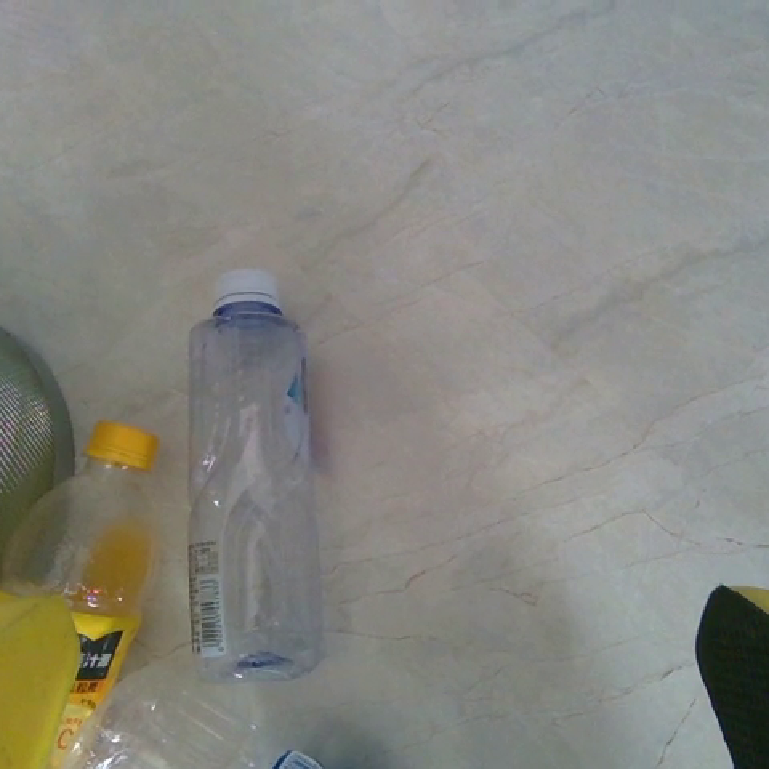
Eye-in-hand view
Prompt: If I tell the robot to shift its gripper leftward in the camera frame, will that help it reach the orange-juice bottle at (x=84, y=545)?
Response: Yes.

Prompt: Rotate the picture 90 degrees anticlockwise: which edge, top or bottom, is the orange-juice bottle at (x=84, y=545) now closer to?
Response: Bottom.

